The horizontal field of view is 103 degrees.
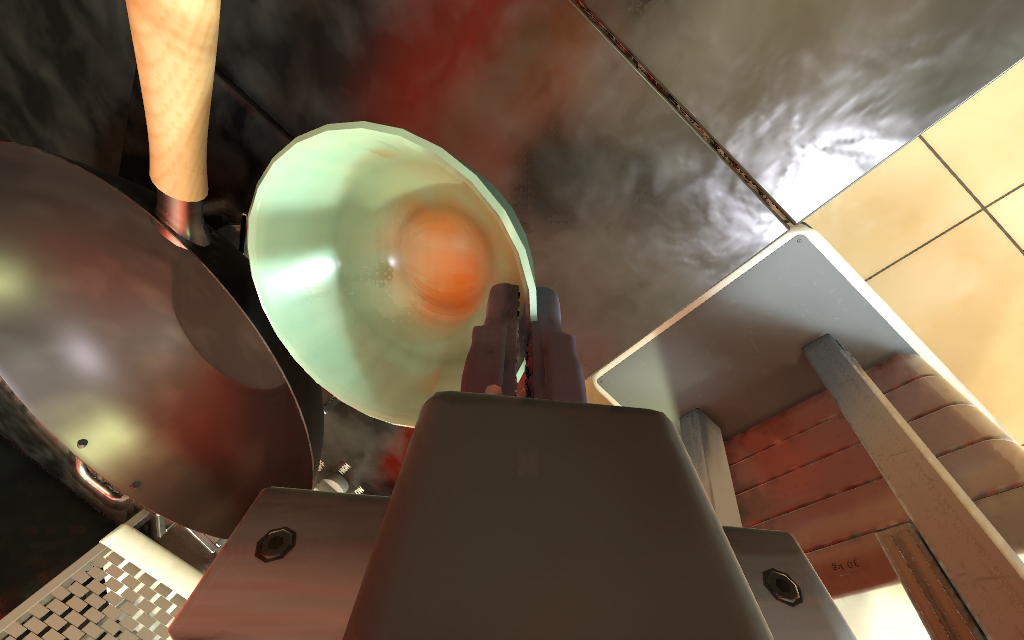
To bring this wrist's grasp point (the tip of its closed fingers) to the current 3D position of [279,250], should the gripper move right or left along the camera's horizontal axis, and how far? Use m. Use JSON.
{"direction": "left", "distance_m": 0.100}

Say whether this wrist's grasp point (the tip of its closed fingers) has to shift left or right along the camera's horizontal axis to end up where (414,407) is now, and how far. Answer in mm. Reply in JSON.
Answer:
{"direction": "left", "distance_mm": 47}

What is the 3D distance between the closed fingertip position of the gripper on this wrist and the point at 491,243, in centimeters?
3.6

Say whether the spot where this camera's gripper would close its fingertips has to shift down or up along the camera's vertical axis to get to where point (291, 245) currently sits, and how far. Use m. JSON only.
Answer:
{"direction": "up", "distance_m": 0.025}

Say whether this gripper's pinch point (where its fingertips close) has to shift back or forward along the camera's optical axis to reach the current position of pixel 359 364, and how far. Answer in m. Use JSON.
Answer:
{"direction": "forward", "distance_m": 0.024}

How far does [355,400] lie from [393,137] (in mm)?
112

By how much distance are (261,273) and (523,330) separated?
11.0 centimetres

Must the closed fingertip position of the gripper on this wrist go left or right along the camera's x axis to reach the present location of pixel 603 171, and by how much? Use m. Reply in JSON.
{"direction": "right", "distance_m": 0.057}

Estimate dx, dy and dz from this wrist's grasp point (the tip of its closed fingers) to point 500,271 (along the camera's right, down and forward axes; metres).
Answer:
(-0.010, -0.015, 0.019)

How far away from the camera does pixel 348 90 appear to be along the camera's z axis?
0.987 feet

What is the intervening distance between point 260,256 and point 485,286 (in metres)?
0.095

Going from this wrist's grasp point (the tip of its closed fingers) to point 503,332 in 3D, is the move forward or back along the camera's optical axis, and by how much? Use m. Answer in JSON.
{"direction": "back", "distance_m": 0.041}

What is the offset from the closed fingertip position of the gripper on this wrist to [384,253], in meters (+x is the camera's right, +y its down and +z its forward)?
(-0.068, -0.026, 0.034)

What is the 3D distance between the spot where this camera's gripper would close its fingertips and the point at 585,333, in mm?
172

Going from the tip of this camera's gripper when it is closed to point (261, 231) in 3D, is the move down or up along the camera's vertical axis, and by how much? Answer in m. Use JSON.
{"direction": "up", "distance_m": 0.028}

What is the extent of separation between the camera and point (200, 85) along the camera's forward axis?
0.154 metres

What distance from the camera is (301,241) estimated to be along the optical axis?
0.176 meters

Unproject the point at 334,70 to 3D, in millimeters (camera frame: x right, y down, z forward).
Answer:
(-129, -182, 298)

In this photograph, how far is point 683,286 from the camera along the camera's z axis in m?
0.292

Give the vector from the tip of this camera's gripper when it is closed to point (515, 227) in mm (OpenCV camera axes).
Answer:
(-3, -23, -36)
